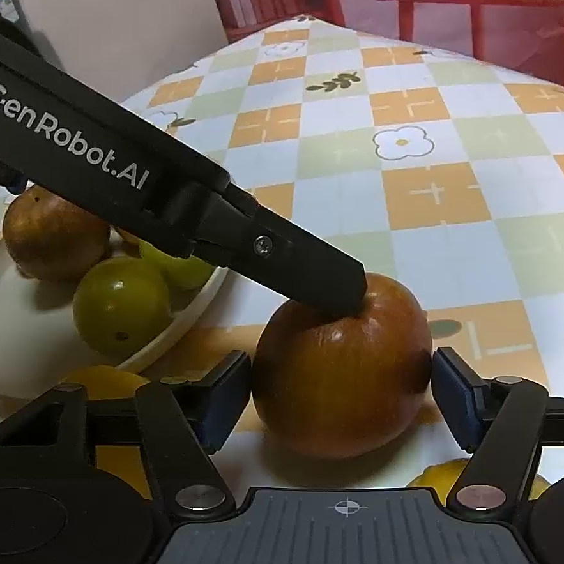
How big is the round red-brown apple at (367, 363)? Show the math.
Physical size: about 5.5 cm
Endpoints: (254, 402), (431, 341)
Size in the image = sqrt((431 - 254)^2 + (402 - 341)^2) = 187 px
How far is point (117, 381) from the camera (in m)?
0.153
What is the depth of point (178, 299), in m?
0.222
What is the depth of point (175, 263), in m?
0.209
